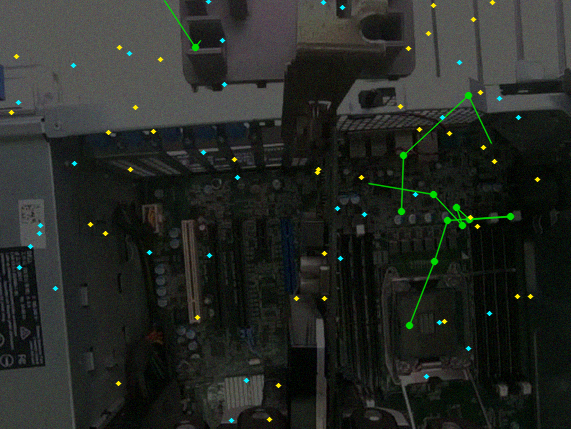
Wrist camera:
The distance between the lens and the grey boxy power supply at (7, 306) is 230 millimeters.
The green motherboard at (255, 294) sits 378 millimeters from the camera.
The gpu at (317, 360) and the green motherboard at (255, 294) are 253 millimeters apart.
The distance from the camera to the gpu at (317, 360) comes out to 129 millimeters.
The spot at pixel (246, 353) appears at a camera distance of 374 millimeters.
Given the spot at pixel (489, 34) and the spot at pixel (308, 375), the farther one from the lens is the spot at pixel (489, 34).
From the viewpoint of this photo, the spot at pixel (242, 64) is 370 millimeters away.
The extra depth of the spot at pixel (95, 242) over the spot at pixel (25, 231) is 49 millimeters.
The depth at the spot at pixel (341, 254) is 379 millimeters.
